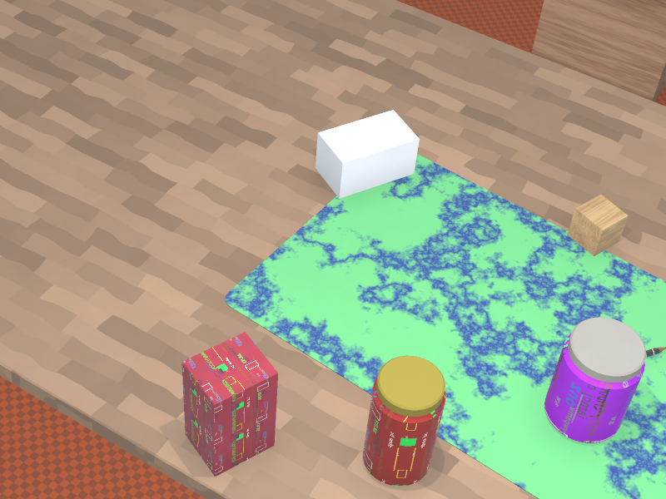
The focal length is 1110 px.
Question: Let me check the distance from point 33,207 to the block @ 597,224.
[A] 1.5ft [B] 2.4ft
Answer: [B] 2.4ft

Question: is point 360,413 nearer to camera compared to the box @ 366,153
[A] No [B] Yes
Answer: [B] Yes

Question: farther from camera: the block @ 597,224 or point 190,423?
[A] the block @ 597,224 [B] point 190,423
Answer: [A] the block @ 597,224

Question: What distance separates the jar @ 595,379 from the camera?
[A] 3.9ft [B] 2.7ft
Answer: [A] 3.9ft

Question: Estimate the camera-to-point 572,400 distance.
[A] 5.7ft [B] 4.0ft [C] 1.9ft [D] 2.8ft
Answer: [B] 4.0ft

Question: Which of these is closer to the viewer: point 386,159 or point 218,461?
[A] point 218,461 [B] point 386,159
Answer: [A] point 218,461

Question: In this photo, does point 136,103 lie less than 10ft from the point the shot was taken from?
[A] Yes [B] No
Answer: [A] Yes

